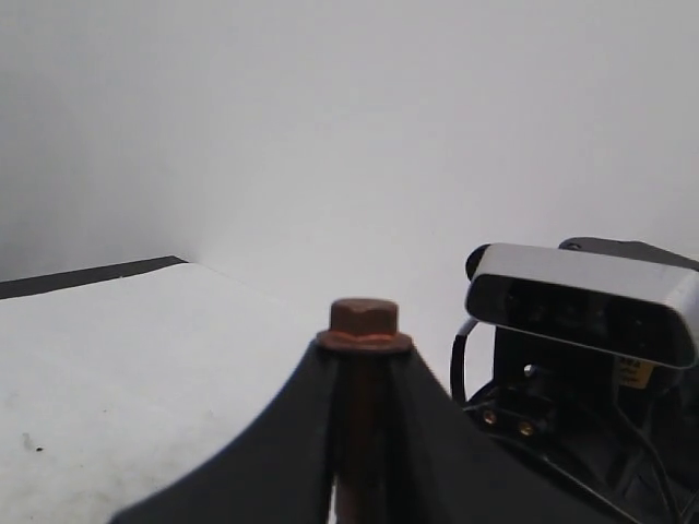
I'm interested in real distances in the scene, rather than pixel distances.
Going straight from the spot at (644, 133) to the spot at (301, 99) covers 42.6 centimeters.
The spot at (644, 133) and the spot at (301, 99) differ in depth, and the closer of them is the spot at (644, 133).
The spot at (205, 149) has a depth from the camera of 83.9 centimeters.
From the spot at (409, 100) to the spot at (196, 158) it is 36.0 centimeters.
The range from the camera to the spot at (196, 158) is 85.1 centimeters.
